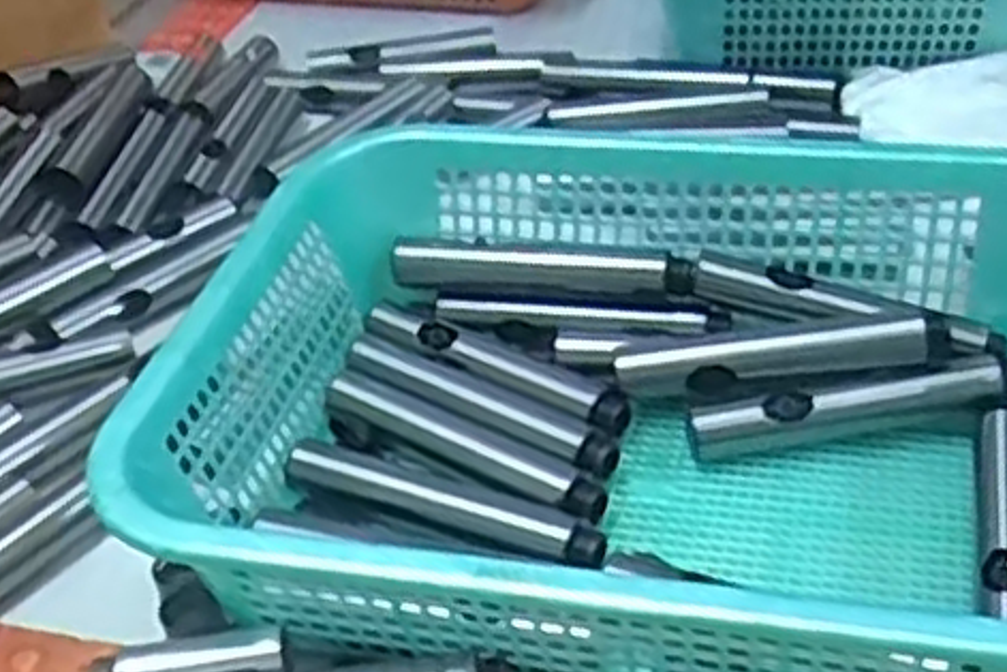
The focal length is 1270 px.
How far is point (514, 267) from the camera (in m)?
0.643
